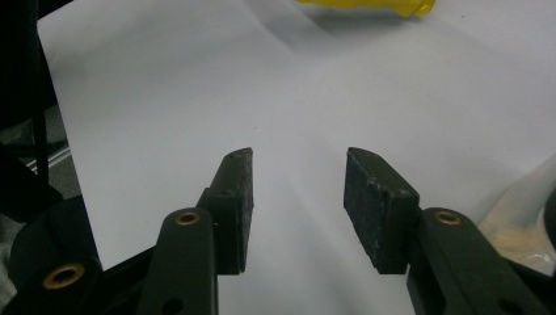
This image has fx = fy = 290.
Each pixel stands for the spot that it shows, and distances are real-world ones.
Euclidean point (186, 134)–point (181, 103): 33 millimeters
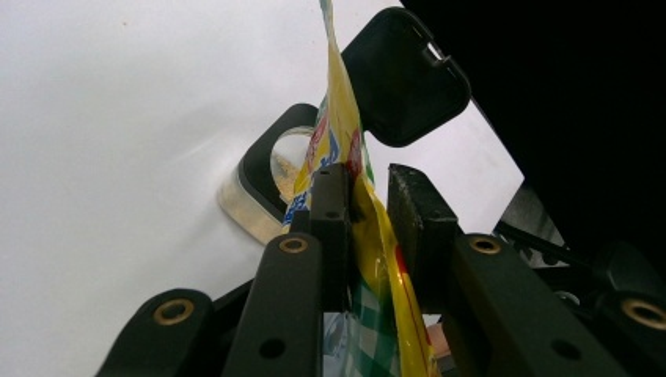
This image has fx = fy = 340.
Euclidean point (435, 172)–point (555, 247): 1219 millimeters
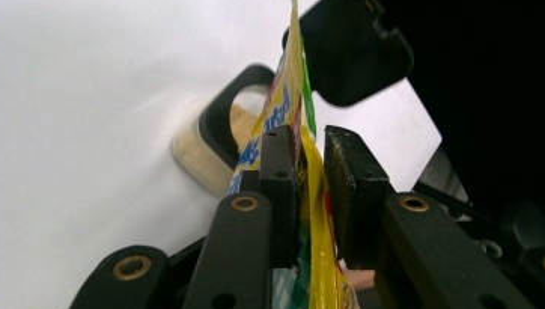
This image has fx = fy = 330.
Euclidean point (95, 21)–point (435, 193): 1490 millimeters
